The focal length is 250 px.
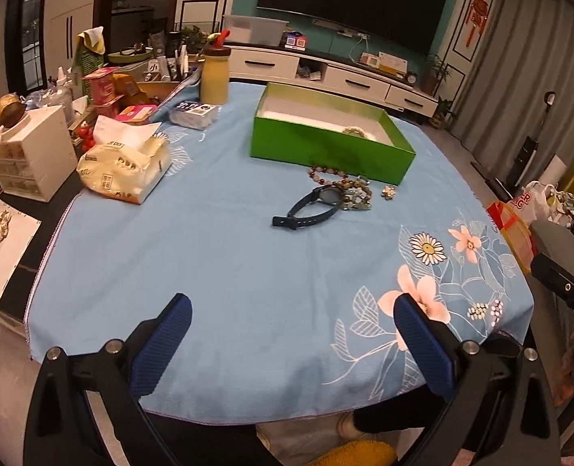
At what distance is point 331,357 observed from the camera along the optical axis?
0.680ft

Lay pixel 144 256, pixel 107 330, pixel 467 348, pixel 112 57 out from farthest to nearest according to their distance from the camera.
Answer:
pixel 112 57 → pixel 144 256 → pixel 107 330 → pixel 467 348

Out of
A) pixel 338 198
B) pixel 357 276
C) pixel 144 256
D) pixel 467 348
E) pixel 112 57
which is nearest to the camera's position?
pixel 467 348

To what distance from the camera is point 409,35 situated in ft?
5.013

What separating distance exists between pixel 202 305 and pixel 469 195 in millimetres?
606

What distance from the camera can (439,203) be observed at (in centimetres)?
41.7

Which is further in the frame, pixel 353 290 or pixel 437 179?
pixel 437 179

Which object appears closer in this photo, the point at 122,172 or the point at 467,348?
the point at 467,348

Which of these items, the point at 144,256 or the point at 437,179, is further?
the point at 437,179

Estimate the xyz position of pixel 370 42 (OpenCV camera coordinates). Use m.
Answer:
(0.755, -1.738, 1.679)

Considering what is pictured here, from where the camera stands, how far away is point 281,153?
0.380 metres

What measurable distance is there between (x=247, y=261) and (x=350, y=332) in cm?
12.9

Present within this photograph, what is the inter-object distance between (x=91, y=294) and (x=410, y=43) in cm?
266.7

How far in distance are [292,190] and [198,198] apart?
13.2cm

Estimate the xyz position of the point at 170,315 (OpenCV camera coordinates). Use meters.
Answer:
(-0.047, 0.033, 0.088)

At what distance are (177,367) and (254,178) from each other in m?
0.267

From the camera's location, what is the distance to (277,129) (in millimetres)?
347

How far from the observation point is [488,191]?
1568mm

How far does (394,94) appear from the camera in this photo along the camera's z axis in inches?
71.82

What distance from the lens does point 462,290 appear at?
0.286 meters

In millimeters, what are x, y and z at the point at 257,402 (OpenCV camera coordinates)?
(-25, 140, 170)

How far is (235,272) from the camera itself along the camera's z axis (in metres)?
0.248

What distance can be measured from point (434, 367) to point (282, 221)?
0.804 feet
